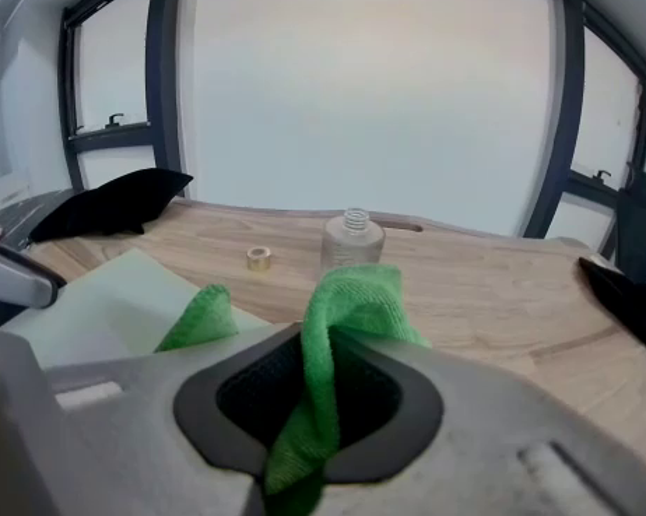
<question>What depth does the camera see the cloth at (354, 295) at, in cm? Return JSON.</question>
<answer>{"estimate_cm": 10}</answer>
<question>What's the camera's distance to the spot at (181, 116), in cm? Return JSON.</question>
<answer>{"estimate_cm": 66}</answer>
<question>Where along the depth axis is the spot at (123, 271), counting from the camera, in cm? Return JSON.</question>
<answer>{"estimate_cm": 15}</answer>
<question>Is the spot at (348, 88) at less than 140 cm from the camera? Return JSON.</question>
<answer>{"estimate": true}</answer>
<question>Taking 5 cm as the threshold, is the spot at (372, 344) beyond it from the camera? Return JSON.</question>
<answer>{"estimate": true}</answer>
